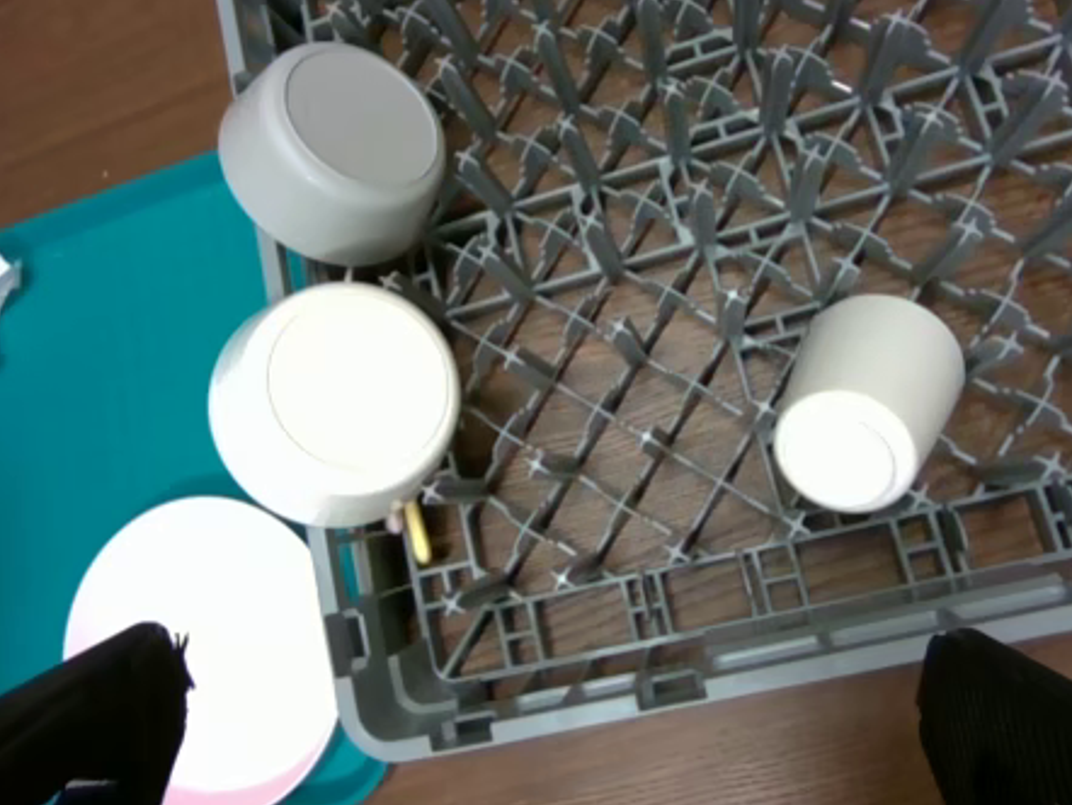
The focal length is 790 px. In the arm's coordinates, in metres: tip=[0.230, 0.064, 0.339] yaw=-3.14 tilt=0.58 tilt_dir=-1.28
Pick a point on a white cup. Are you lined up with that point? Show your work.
White cup: pixel (879, 374)
Spot straight below the gripper: (670, 521)
Gap right in the picture ≈ 0.089 m
Gap up in the picture ≈ 0.065 m
Picture right, in the arm's axes = (cos(yaw), sin(yaw)) = (cos(-3.14), sin(-3.14)) = (-1.000, -0.002)
Picture up, in the arm's axes = (-sin(yaw), cos(yaw)) = (0.002, -1.000)
Move = gap right × picture right + gap up × picture up = 0.089 × (-1.000, -0.002) + 0.065 × (0.002, -1.000) = (-0.089, -0.065) m
Target = tip + move = (0.230, 0.064) + (-0.089, -0.065) = (0.141, -0.001) m
Length of the move = √((-0.089)² + (-0.065)²) = 0.110 m
Lined up (within 0.02 m)? 0.110 ≥ 0.02, so no
